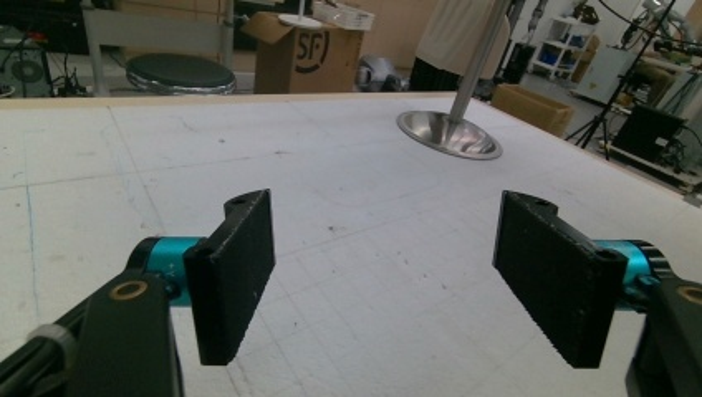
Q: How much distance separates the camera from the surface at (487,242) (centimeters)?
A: 29.7 cm
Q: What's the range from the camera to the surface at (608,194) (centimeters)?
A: 44.2 cm
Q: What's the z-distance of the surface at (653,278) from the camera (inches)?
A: 2.8 in
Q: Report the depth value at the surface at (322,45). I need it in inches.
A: 70.8 in
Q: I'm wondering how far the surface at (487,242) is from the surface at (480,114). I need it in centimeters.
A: 38.4 cm
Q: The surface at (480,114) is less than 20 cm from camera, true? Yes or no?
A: No
